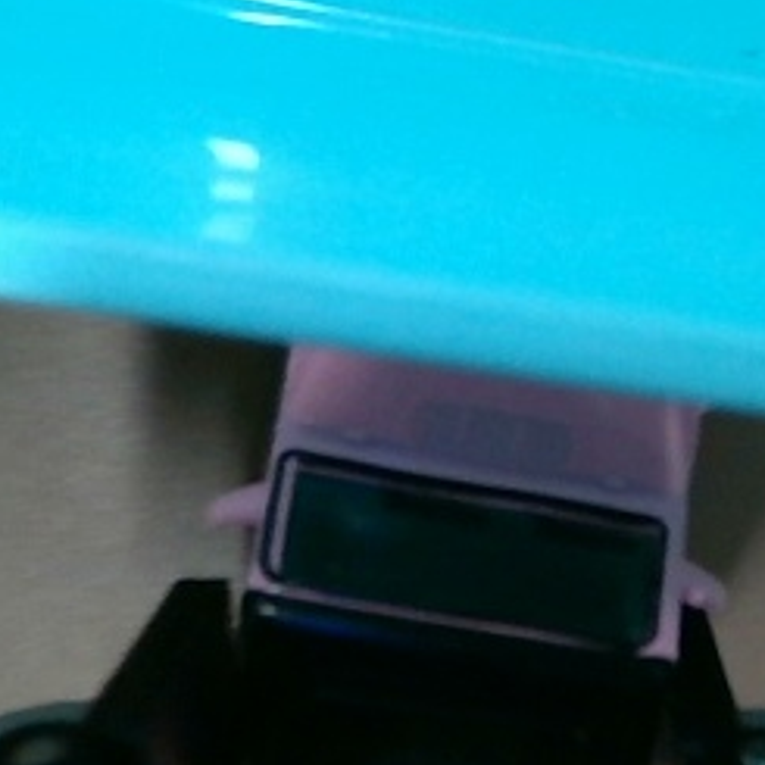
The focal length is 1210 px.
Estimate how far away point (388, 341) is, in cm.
8.5
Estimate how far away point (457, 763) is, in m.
0.13
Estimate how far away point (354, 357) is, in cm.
13.3
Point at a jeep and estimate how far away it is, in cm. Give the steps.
Location: (469, 529)
Edge pixels: (270, 470), (681, 534)
Apparent size = sqrt((681 - 270)^2 + (534 - 470)^2) = 416 px
Physical size ≈ 4.5 cm
Depth = focal length * physical size / apparent size = 1210 * 4.5 / 416 = 13.1 cm
